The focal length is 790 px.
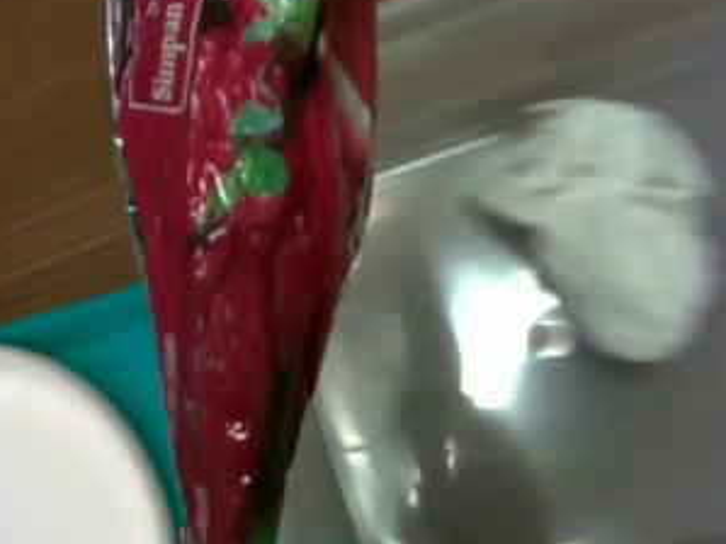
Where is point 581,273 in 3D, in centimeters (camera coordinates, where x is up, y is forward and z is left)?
(-0.1, 29.0, -7.4)

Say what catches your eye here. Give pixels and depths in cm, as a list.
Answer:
- red snack wrapper (246, 231): 6.7 cm
- white crumpled wad (598, 231): 28.8 cm

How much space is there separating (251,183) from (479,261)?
0.818 feet

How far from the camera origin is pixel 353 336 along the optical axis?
31.1cm

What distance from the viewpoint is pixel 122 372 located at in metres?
0.317

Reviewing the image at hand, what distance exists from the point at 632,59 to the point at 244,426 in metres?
0.279

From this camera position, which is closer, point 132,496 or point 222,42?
point 222,42

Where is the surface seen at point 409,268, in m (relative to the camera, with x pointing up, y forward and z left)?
(0.001, 0.312, -0.016)

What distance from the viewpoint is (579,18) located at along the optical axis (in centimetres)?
26.4

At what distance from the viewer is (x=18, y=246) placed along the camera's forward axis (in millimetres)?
340

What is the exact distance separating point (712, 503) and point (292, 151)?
267 mm

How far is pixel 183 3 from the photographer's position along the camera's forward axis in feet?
0.216

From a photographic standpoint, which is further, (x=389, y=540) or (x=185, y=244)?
(x=389, y=540)

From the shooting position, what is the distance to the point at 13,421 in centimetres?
31.8

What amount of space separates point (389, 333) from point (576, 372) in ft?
0.225

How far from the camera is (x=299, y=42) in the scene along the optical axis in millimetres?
67

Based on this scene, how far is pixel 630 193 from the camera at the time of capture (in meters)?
0.287

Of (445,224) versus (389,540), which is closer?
(389,540)
